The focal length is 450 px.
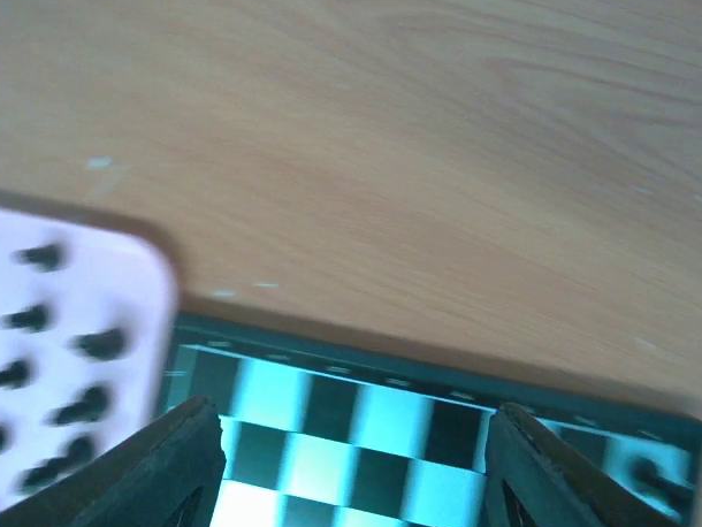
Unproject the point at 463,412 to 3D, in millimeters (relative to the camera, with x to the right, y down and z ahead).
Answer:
(57, 76, 228)

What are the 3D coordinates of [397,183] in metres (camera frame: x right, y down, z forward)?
(0.026, -0.045, 0.252)

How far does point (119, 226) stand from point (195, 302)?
0.063m

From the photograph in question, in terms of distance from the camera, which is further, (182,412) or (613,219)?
(613,219)

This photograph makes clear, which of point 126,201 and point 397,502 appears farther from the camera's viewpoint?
point 126,201

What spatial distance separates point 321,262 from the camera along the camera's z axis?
0.251 m

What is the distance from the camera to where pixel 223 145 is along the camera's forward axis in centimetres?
25.8

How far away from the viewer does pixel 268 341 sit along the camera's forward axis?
23.6cm

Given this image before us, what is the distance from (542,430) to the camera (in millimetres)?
75

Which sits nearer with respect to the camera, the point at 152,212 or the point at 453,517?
the point at 453,517

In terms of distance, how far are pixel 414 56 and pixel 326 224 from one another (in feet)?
0.355

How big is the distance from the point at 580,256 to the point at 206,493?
0.226 meters

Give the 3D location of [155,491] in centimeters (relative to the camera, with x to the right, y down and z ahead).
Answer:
(-2.8, 3.3, 6.5)

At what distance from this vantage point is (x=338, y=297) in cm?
25.0

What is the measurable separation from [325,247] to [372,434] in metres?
0.102

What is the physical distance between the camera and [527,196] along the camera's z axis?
9.75 inches

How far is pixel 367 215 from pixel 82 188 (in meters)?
0.167

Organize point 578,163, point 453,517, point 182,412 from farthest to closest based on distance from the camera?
point 578,163 > point 453,517 > point 182,412

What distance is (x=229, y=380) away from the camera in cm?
23.5

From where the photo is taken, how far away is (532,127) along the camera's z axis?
0.250 meters

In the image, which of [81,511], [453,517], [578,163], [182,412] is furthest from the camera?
[578,163]

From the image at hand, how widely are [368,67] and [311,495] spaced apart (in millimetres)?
234

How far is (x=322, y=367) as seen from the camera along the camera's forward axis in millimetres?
234
